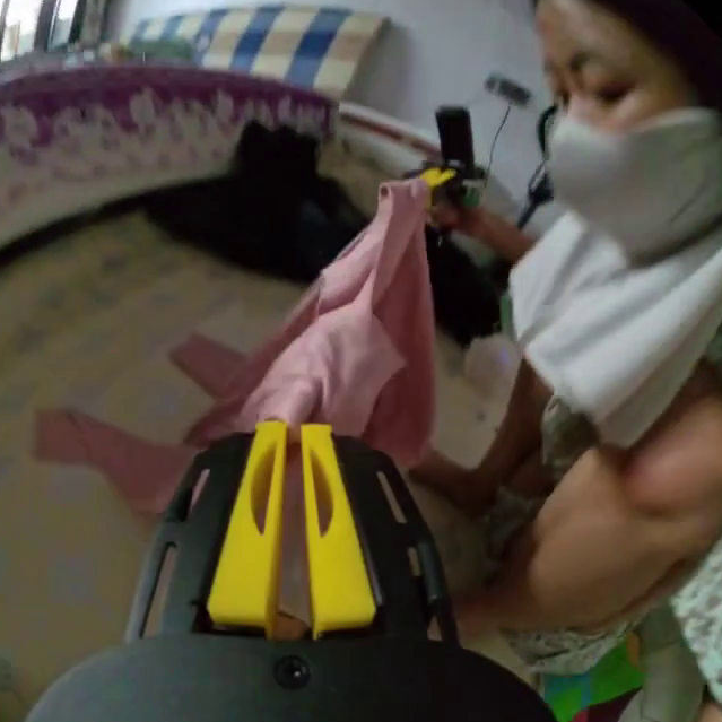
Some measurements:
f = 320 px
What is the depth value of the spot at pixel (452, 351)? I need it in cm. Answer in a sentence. The spot at pixel (452, 351) appears at a camera distance of 98 cm.
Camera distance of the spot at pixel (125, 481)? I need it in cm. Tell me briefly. The spot at pixel (125, 481) sits 36 cm from the camera.
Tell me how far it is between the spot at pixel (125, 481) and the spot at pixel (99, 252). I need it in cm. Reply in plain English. Straight-line distance, the spot at pixel (125, 481) to the spot at pixel (99, 252): 69 cm.
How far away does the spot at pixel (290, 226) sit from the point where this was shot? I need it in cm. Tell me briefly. The spot at pixel (290, 226) sits 90 cm from the camera.
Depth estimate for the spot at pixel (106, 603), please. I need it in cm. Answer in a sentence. In camera coordinates, the spot at pixel (106, 603) has a depth of 24 cm.
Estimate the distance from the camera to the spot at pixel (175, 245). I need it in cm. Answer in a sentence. Looking through the camera, the spot at pixel (175, 245) is about 85 cm away.
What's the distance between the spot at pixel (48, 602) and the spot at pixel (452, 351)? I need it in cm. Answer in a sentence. distance from the spot at pixel (48, 602) to the spot at pixel (452, 351) is roughly 109 cm
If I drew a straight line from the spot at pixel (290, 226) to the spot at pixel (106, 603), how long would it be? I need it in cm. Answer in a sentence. Taking depth into account, the spot at pixel (290, 226) and the spot at pixel (106, 603) are 98 cm apart.
